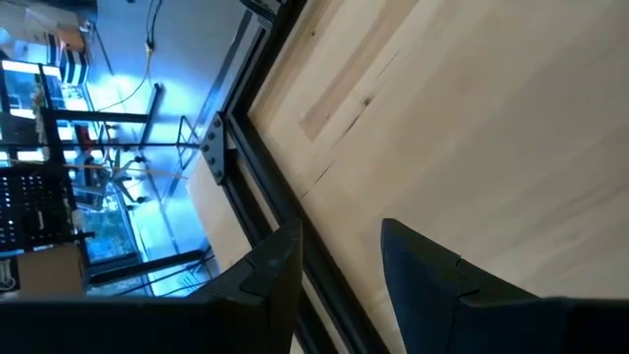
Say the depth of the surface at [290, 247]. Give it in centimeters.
8.1 centimeters
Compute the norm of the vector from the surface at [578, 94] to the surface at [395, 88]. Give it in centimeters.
10.5 centimeters
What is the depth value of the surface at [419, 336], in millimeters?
76 millimeters
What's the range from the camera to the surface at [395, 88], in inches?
9.0 inches
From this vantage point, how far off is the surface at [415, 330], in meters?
0.078 meters
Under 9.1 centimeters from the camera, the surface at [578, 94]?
no
